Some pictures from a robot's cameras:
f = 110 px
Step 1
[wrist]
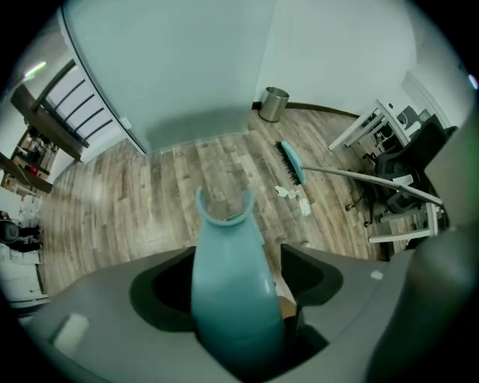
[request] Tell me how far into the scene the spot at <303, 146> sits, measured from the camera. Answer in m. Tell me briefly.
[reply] Looks like 0.976 metres.
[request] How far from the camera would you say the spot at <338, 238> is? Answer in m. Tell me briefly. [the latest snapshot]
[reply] The depth is 0.722 metres.
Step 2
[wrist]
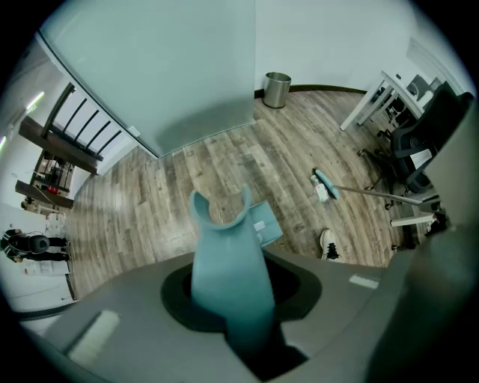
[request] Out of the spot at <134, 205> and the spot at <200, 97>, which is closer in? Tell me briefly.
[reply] The spot at <200, 97>, it seems.
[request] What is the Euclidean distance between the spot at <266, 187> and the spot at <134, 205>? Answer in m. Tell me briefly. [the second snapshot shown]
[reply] The distance is about 1.077 metres.
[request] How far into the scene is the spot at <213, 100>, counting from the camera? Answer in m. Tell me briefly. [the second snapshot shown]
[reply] The spot at <213, 100> sits about 0.598 metres away.
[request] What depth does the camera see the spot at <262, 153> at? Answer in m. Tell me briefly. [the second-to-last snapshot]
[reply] I'd say 0.878 metres.
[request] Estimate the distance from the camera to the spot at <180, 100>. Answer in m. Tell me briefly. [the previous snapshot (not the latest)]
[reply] Estimated at 0.508 metres.
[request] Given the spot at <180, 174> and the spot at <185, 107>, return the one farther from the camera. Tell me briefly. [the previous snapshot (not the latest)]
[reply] The farther one is the spot at <180, 174>.
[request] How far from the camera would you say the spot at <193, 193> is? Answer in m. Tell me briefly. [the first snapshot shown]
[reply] I'd estimate 0.716 metres.
